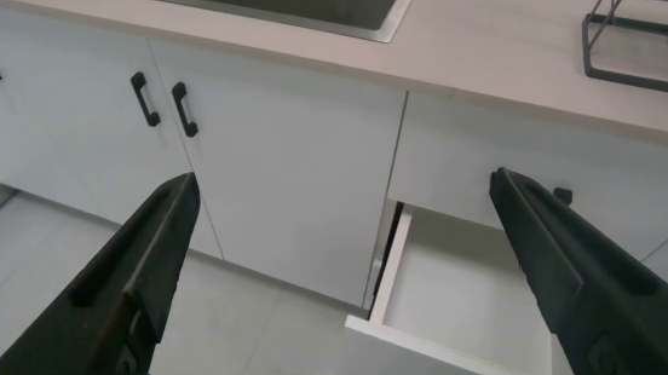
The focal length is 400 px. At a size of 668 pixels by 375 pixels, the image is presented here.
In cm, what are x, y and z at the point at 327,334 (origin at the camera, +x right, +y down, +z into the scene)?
(-2.3, 38.7, 105.2)

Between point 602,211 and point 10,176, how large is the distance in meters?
1.40

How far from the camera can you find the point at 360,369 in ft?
2.03

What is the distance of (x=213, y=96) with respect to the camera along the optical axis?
0.63 m

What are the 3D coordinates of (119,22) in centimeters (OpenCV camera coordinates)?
(-31.0, -23.7, 57.0)

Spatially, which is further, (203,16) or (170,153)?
(170,153)

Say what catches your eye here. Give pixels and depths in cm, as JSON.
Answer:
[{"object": "drawer", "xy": [464, 306], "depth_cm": 74.4}]

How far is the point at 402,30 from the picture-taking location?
57.1 cm

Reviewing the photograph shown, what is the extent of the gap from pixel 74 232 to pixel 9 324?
0.30 meters

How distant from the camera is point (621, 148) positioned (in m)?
0.48

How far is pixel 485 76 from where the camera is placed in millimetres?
501

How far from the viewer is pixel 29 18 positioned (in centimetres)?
64.1

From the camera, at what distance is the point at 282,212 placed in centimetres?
80.0

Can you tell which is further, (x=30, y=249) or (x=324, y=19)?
(x=30, y=249)

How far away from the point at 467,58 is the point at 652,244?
1.225 feet

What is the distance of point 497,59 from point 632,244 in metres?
0.33

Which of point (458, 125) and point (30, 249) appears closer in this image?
point (458, 125)

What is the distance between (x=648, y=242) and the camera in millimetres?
580
